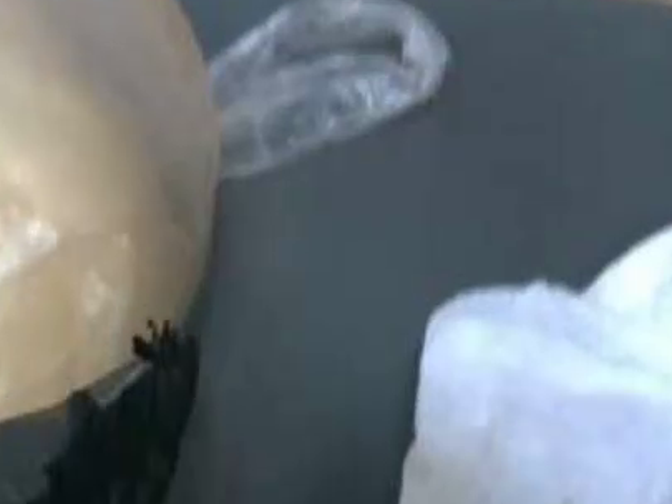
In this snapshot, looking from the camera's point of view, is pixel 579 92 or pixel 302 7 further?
pixel 302 7

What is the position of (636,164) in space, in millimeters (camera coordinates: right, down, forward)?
(57, -13, 149)

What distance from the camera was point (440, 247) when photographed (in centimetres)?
14.9

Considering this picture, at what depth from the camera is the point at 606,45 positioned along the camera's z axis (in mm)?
165

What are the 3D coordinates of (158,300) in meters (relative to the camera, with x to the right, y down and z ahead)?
(-0.028, 0.006, 0.135)

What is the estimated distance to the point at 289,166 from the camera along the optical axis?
166 mm

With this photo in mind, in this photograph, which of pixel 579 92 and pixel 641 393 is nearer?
pixel 641 393

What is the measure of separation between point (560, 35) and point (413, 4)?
0.109 ft

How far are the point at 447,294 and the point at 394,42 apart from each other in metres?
0.052

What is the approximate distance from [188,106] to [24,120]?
0.111 ft

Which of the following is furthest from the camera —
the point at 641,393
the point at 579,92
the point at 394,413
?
the point at 579,92

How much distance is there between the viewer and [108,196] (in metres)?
0.124

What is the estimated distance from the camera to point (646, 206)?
144 mm

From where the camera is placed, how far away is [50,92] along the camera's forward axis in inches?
4.72

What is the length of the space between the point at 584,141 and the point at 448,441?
6.9cm

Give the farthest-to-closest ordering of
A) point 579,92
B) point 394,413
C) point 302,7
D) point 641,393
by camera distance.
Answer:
point 302,7 → point 579,92 → point 394,413 → point 641,393

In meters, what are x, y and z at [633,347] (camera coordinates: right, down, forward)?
(0.040, 0.009, 0.104)

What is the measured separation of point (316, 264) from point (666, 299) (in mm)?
67

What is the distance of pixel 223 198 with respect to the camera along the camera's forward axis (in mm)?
165

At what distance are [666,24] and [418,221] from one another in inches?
2.50

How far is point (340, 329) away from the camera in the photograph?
0.145 meters

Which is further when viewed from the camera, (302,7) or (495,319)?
(302,7)

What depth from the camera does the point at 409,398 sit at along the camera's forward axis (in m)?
0.135
